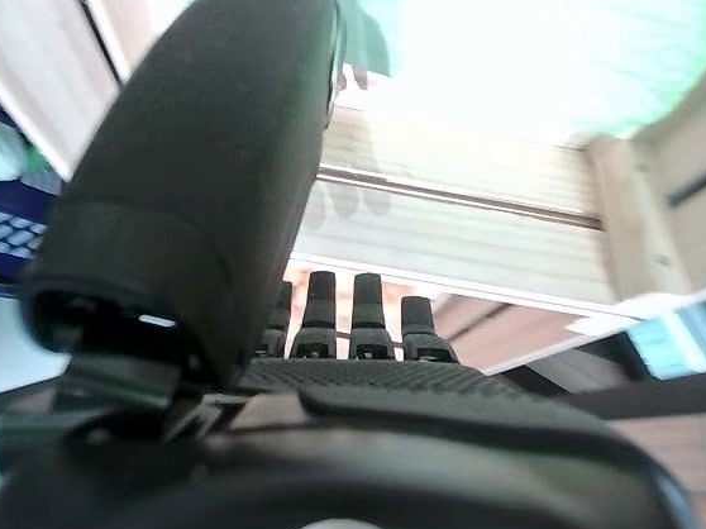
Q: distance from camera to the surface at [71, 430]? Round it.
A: The depth is 5 cm.
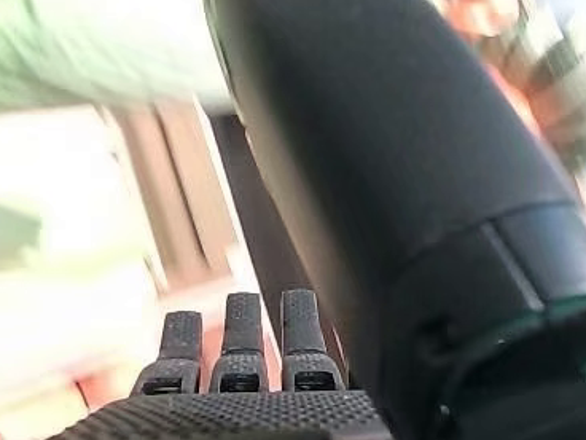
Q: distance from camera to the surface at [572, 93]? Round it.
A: The depth is 52 cm.
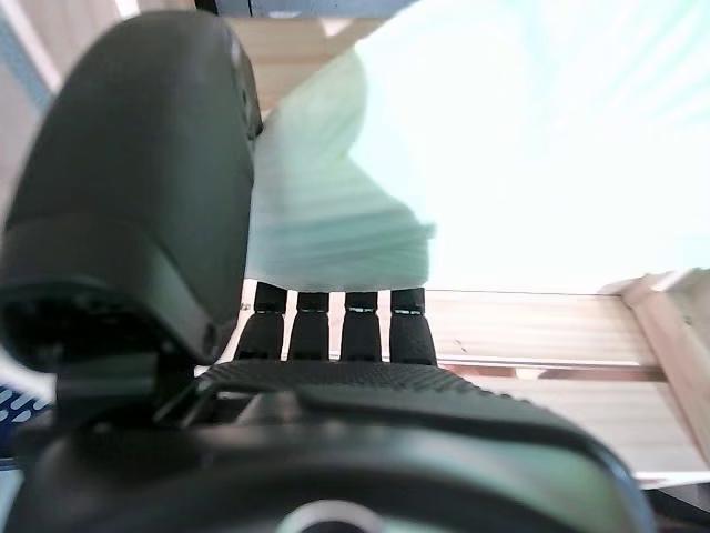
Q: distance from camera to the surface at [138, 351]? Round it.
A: The depth is 5 cm.
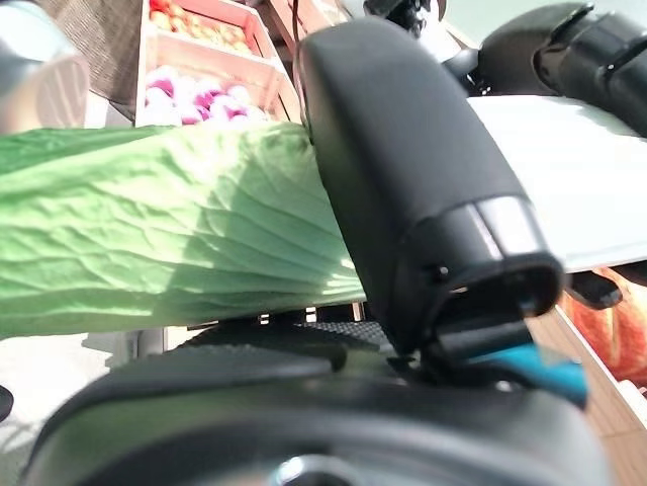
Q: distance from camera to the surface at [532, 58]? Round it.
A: The depth is 15 cm.
